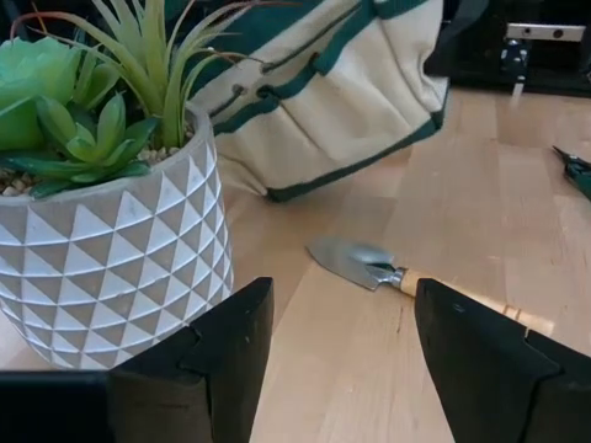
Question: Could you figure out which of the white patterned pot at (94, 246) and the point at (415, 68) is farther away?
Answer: The point at (415, 68).

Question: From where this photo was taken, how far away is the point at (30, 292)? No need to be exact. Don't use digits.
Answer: Eighteen centimetres.

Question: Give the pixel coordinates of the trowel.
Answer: (371, 266)

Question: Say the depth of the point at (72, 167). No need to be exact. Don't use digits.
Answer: Sixteen centimetres.

